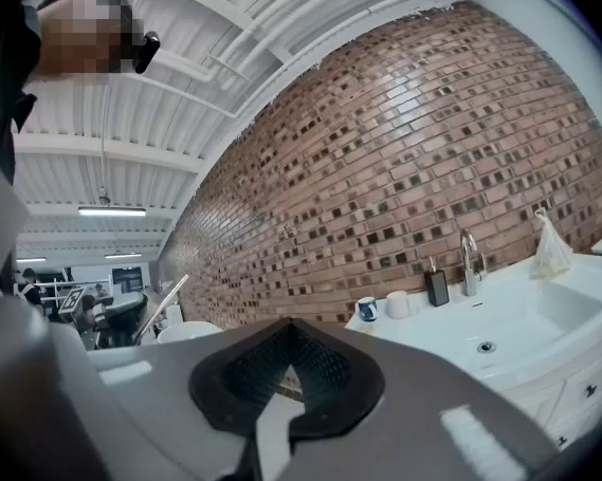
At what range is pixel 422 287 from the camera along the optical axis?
23.55 inches

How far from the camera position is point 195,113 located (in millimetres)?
1301

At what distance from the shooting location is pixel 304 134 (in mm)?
931

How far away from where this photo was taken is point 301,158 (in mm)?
948

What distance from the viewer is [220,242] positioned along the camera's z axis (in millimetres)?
1532

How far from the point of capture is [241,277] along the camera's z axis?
1.33 m

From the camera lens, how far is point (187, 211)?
2238mm

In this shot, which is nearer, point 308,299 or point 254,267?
point 308,299

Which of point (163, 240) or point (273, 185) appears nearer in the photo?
point (273, 185)

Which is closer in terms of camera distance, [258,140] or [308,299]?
[308,299]

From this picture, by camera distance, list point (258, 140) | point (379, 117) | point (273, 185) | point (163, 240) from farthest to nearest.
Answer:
point (163, 240) → point (258, 140) → point (273, 185) → point (379, 117)

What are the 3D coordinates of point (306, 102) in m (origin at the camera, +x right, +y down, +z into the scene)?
(0.047, -0.968, 0.910)

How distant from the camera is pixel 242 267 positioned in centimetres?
131.2

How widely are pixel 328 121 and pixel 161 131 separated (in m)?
1.99

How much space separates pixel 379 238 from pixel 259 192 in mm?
900

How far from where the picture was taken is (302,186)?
3.117ft

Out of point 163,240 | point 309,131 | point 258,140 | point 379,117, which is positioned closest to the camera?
point 379,117

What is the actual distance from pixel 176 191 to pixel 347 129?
9.822ft

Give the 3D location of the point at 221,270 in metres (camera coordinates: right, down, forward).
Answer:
(-0.830, 0.312, 1.545)

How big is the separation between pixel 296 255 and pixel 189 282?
229.7cm

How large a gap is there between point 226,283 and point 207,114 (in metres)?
1.91

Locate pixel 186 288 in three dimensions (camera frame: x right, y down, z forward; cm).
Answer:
(-204.6, 86.2, 241.9)

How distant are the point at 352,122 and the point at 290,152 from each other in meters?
0.44
